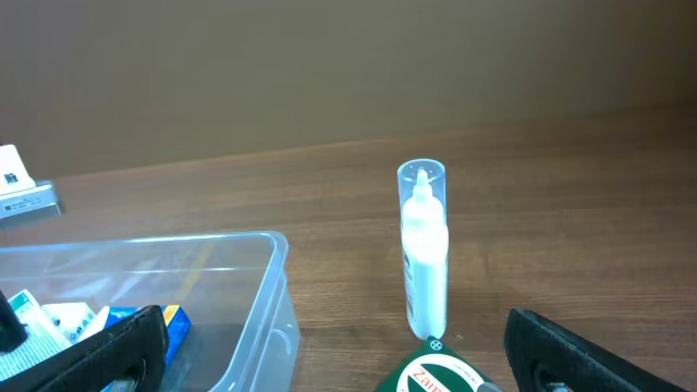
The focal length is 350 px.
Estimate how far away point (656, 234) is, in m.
0.324
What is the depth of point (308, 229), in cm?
42.2
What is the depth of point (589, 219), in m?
0.355
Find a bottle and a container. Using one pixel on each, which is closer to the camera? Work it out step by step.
Bottle: at (422, 172), depth ≈ 21.2 cm
Container: at (214, 273), depth ≈ 29.8 cm
Comparison: 21.2 < 29.8
Closer: bottle
